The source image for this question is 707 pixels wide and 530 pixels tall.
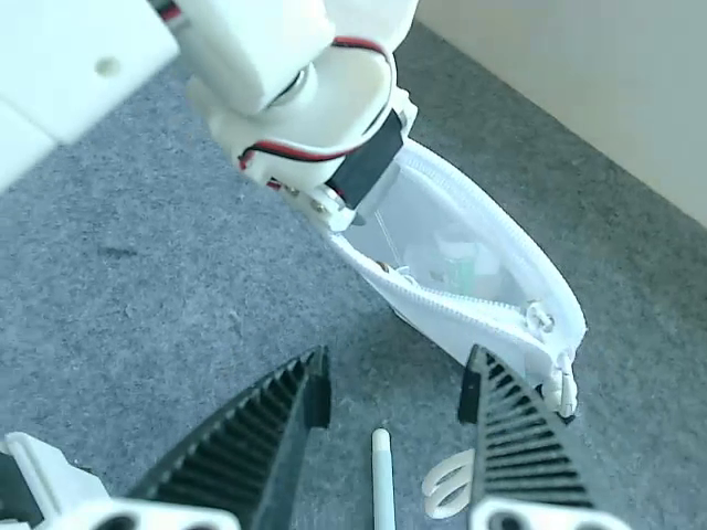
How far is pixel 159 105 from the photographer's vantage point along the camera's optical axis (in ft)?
1.575

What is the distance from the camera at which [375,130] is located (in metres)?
0.143

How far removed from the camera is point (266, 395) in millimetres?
104

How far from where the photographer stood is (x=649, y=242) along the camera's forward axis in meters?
0.431

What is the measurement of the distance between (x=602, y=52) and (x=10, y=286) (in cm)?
52.0

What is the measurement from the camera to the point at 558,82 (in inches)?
19.59

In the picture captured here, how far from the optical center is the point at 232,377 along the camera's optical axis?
0.335 meters

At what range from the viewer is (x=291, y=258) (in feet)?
1.288

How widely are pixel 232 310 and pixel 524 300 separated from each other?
24.4cm

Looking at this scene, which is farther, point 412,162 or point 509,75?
point 509,75

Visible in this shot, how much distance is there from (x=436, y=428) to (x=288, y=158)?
0.240 metres

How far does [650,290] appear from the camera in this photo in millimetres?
403

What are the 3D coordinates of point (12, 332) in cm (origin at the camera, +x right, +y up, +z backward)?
(-24.2, -4.6, -34.2)

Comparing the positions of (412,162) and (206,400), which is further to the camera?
(206,400)

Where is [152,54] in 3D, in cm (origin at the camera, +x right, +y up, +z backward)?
(-4.0, 3.9, -9.3)

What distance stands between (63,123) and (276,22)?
0.158 feet

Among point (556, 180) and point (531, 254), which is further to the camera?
point (556, 180)
